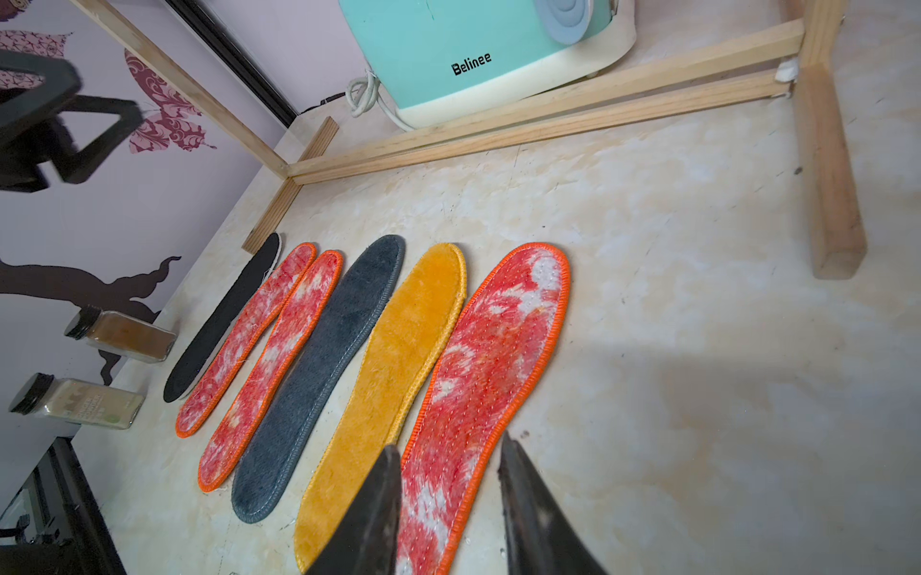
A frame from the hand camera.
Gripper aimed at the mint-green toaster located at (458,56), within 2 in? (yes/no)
No
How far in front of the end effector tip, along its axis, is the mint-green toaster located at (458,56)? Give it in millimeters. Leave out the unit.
324
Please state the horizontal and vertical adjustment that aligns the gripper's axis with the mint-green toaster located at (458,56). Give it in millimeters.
7 right, then 128 up
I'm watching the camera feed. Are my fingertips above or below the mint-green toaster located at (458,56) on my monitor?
Below
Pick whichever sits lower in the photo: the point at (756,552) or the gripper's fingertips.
The point at (756,552)
